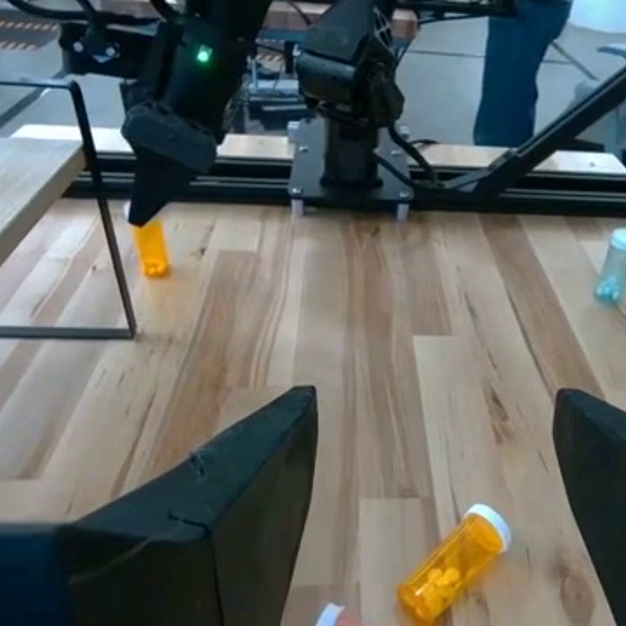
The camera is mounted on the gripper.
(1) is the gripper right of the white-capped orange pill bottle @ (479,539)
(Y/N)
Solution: N
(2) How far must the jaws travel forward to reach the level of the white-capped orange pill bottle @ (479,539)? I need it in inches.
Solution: 5.4 inches
